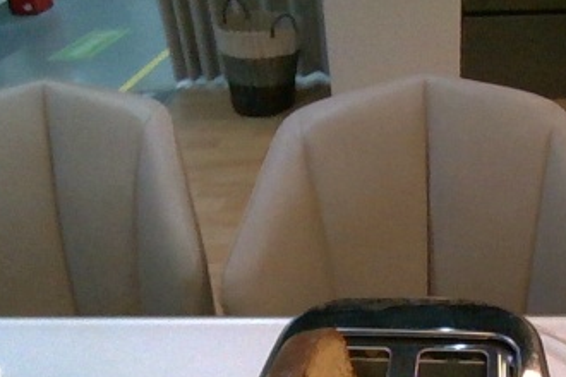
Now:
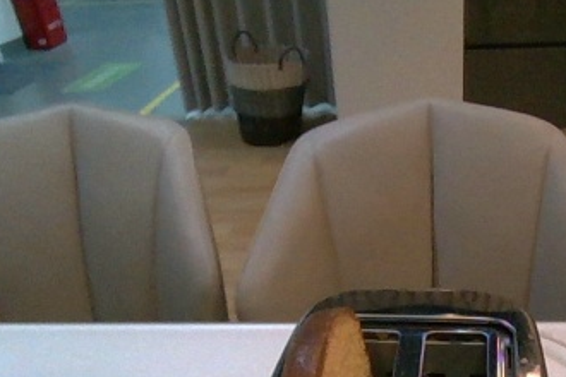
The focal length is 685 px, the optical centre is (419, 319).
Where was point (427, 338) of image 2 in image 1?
[421, 356]
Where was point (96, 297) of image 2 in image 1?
[76, 286]
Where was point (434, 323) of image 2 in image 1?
[429, 338]
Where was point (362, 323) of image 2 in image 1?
[349, 339]
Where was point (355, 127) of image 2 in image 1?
[347, 106]
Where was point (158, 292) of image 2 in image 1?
[141, 280]
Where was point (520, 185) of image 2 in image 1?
[521, 168]
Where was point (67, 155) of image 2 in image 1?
[42, 135]
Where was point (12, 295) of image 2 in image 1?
out of view
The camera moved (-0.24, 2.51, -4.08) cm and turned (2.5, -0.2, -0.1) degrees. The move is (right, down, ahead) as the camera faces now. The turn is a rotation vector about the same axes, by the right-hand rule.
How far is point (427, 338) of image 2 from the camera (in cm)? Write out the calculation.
In image 1: (421, 356)
Lens distortion: small
Corrected for the turn = (421, 356) rotated by (-2.5, 0.2, 0.1) degrees = (423, 386)
Shift in y = 386 − 338 = 48 px
Pixels from centre = 386 − 319 = 67 px
Depth = (focal length × move down − pixels from centre × move ahead) ÷ shift = (685 × 2.51 − 67 × (-4.08)) ÷ 48 = (1719.35 − (-273.36)) ÷ 48 = 1992.71 ÷ 48 = 41.5 cm
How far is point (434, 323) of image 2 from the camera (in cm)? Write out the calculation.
In image 1: (429, 338)
Lens distortion: small
Corrected for the turn = (429, 338) rotated by (-2.5, 0.2, 0.1) degrees = (431, 368)
Shift in y = 368 − 323 = 45 px
Pixels from centre = 368 − 319 = 49 px
Depth = (focal length × move down − pixels from centre × move ahead) ÷ shift = (685 × 2.51 − 49 × (-4.08)) ÷ 45 = (1719.35 − (-199.92)) ÷ 45 = 1919.27 ÷ 45 = 42.7 cm
